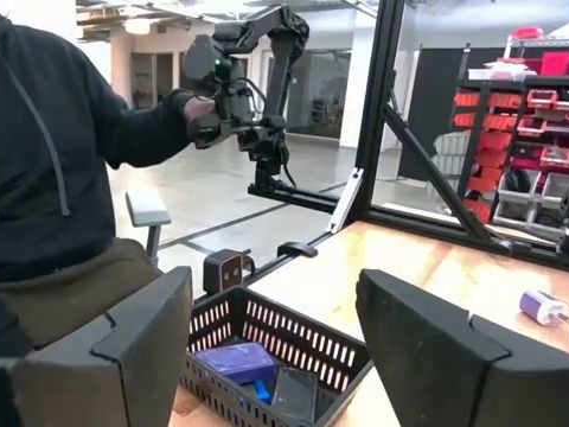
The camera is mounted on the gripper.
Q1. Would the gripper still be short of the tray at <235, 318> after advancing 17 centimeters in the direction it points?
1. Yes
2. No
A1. 1

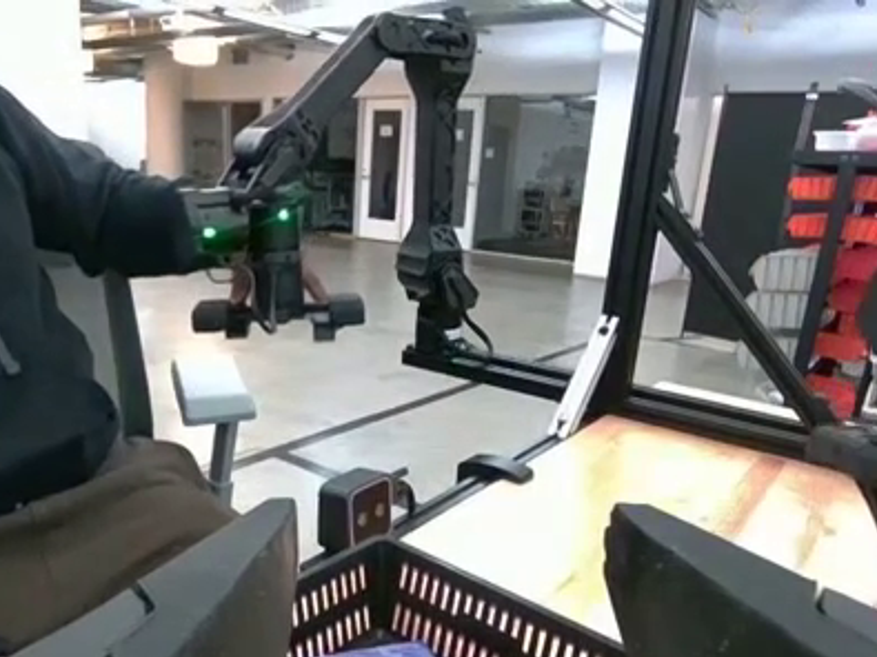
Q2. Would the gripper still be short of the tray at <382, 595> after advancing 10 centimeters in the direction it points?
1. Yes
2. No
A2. 1

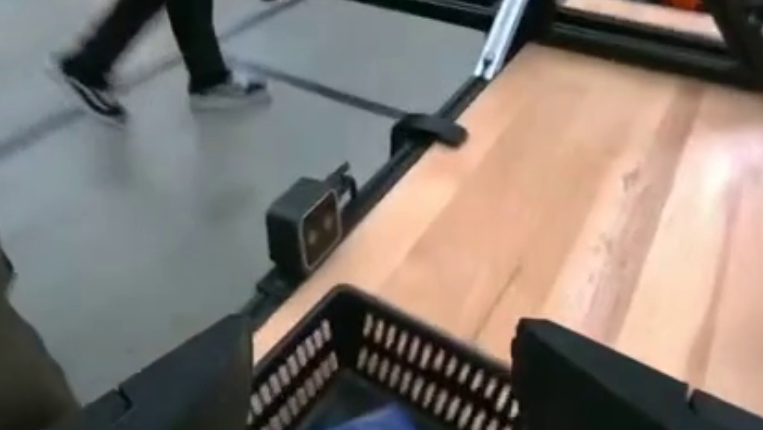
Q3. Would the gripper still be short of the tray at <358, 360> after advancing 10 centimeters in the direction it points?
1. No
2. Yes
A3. 2

